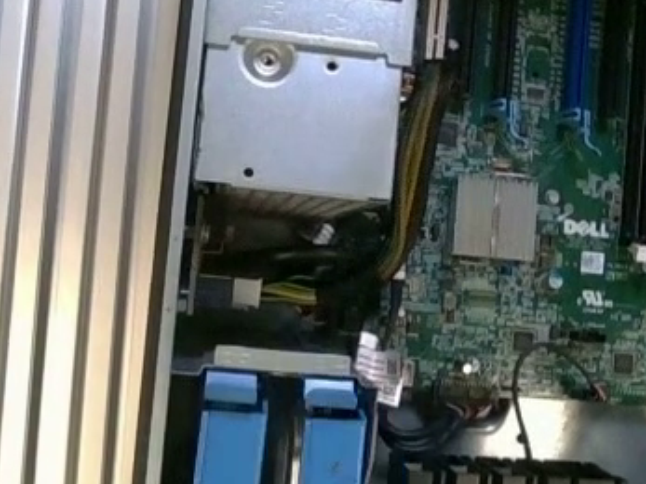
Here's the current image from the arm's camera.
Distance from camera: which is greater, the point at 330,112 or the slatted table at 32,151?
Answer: slatted table at 32,151
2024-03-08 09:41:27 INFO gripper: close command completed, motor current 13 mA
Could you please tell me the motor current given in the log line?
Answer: The motor current was 13 mA.
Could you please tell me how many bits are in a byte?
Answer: Eight bits
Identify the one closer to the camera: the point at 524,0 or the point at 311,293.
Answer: point at 311,293
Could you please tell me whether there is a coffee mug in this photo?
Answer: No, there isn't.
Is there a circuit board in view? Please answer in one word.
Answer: Yes
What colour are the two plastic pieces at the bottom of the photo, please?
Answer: Blue
